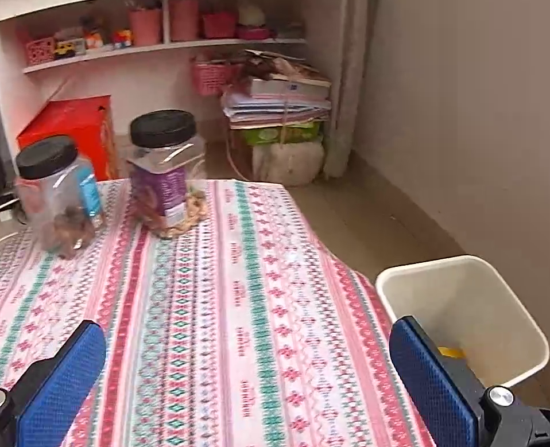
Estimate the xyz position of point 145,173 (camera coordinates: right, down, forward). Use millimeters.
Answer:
(-173, -68, 450)

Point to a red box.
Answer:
(72, 127)

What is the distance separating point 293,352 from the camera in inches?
14.34

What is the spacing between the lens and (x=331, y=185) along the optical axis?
1.177 metres

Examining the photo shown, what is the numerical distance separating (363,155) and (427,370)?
1156 mm

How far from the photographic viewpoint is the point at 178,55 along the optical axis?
1175 millimetres

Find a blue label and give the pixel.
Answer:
(89, 192)

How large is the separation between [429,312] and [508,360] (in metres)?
0.168

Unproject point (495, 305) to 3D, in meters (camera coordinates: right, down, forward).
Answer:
(0.349, 0.127, 0.468)

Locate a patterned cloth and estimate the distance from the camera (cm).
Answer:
[198, 334], 37.9 cm

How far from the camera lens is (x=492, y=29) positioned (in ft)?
1.923

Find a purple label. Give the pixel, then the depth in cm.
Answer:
(167, 176), 44.9 cm

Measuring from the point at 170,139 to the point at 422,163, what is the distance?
0.728 meters

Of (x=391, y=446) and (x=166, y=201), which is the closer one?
(x=391, y=446)

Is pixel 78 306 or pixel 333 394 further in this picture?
pixel 78 306

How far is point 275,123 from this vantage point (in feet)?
3.353

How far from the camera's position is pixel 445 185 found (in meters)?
0.848

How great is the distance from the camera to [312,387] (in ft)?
1.087

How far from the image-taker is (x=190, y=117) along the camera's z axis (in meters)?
0.465

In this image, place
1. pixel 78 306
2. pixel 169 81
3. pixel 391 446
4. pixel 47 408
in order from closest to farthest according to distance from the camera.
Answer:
pixel 47 408, pixel 391 446, pixel 78 306, pixel 169 81

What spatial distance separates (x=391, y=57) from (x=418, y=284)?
739 millimetres
